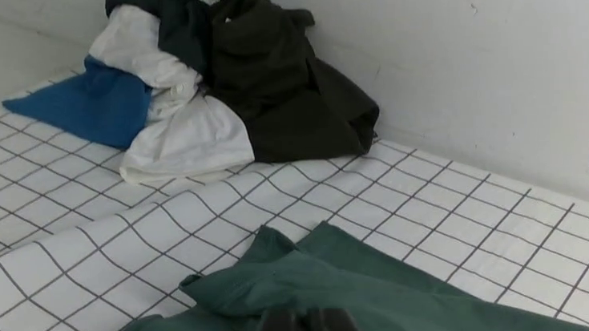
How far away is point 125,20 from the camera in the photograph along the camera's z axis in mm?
937

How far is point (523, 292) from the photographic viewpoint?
0.68 m

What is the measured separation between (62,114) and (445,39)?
49.9 centimetres

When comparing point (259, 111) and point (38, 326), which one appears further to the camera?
point (259, 111)

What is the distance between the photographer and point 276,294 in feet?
1.91

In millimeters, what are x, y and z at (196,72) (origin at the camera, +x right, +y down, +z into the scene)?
(-122, -116, 907)

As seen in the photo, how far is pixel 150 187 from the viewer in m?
0.82

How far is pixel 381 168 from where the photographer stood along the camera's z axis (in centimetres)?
86.9

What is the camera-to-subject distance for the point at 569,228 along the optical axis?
77.7 centimetres

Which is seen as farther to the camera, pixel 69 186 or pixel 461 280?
pixel 69 186

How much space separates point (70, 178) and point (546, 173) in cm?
54.8

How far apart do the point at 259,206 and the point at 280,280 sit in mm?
204

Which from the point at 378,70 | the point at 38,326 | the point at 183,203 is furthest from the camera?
the point at 378,70

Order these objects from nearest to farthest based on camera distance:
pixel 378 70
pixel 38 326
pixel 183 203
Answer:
1. pixel 38 326
2. pixel 183 203
3. pixel 378 70

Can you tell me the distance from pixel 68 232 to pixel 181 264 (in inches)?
4.58

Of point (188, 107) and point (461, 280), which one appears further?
point (188, 107)

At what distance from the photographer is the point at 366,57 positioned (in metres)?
0.91

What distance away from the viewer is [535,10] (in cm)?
76.2

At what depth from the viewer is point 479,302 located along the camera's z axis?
0.59 metres

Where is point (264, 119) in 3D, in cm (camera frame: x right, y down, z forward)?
(-3.7, -5.6, 87.5)

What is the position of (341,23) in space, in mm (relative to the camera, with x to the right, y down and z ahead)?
(59, -176, 905)

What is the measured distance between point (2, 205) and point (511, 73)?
572 millimetres

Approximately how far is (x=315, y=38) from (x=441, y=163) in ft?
0.74
